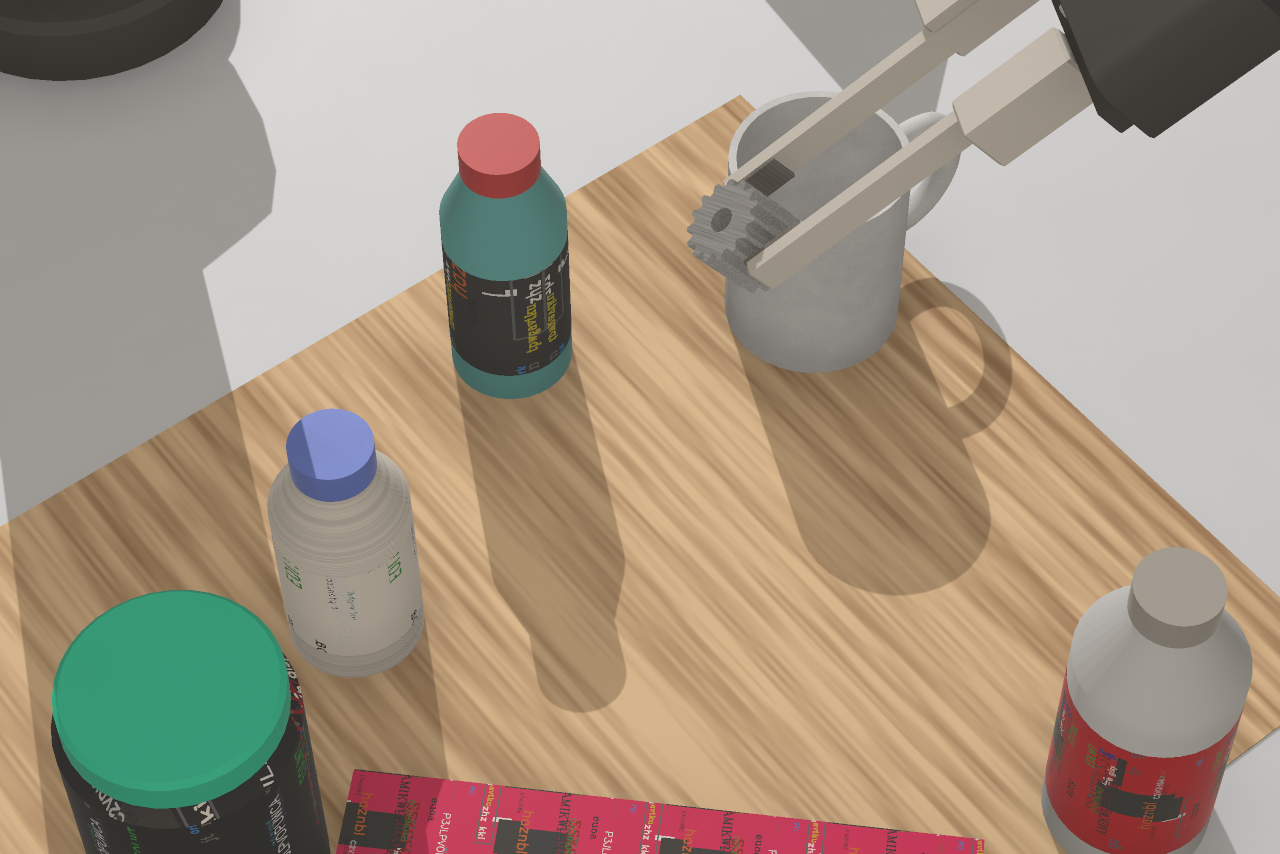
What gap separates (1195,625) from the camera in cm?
94.2

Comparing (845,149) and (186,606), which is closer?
(186,606)

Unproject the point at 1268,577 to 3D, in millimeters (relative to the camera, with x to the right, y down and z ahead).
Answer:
(234, 56, 1120)

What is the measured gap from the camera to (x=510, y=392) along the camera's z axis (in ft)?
3.829

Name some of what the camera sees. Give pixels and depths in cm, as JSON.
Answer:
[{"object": "jar", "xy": [185, 733], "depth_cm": 93.7}, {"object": "bottle", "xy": [1147, 712], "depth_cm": 96.5}]

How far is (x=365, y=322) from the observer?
1.194 meters

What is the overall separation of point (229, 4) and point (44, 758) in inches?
14.82

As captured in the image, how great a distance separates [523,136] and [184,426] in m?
0.187

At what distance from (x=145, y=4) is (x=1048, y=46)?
511 mm

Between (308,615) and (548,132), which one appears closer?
(308,615)

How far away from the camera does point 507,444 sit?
1.158 meters

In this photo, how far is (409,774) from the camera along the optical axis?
3.516 feet

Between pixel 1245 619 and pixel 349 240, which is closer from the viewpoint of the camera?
pixel 1245 619

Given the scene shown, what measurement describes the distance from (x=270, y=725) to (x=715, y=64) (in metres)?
0.443

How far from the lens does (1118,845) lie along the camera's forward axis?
1028 mm

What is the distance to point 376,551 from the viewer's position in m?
1.037

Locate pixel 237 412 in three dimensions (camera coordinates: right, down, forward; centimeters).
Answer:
(-15.6, -0.6, 116.8)

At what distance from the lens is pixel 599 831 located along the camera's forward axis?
103.6 cm
